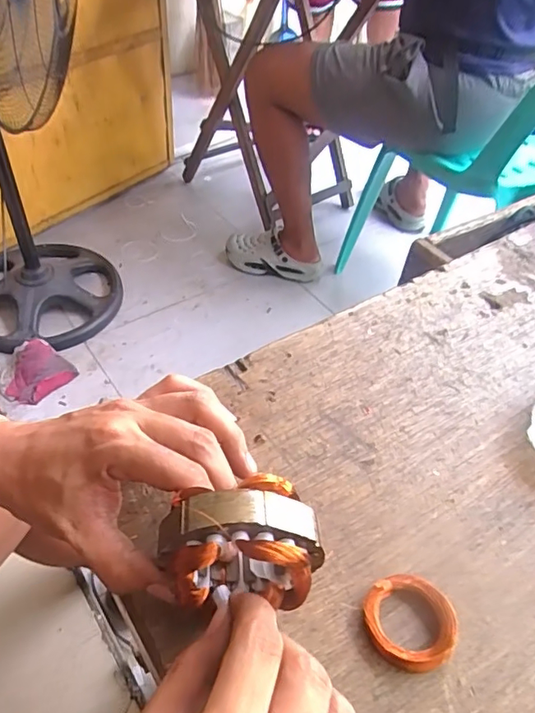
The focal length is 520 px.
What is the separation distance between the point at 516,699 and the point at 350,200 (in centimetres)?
168.6

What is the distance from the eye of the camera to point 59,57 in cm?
102.4

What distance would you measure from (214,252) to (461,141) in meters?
0.75

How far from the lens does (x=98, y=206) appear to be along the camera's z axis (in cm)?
170.3

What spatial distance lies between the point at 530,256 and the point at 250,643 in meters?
0.45

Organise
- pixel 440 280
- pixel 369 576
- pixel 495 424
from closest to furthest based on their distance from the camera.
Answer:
pixel 369 576 → pixel 495 424 → pixel 440 280

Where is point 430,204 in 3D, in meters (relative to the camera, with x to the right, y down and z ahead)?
(0.489, -0.458, 1.674)

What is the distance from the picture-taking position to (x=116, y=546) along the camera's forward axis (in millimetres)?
242

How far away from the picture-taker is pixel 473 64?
1025 millimetres

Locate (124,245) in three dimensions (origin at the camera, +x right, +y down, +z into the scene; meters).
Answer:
(-0.448, -0.339, 1.603)

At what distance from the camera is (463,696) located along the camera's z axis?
9.75 inches

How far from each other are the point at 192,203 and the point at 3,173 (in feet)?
2.44

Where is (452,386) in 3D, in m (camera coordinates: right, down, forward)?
(0.133, 0.024, 0.389)

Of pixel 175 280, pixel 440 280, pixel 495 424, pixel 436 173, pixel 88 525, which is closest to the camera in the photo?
pixel 88 525

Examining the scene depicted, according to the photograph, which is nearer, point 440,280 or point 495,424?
point 495,424

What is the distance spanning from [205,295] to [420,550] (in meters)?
1.23

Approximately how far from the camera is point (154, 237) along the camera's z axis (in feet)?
5.42

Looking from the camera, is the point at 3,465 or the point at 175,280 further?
the point at 175,280

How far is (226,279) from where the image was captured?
1515 mm

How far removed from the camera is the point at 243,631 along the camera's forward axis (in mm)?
195

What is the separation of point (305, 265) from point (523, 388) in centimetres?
113.7

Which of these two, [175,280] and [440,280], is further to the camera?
[175,280]

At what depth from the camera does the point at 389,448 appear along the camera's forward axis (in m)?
0.34
